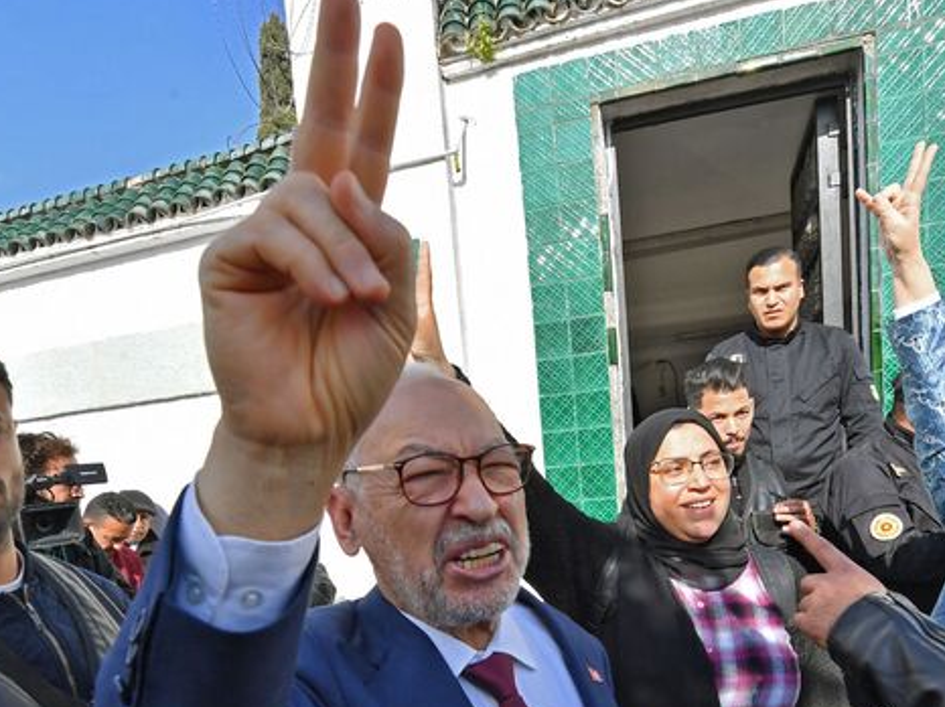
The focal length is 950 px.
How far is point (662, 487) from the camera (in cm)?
116.3
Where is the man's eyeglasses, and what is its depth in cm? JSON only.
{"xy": [453, 470], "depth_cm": 80.6}
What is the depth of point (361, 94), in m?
0.55
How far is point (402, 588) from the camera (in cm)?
78.4
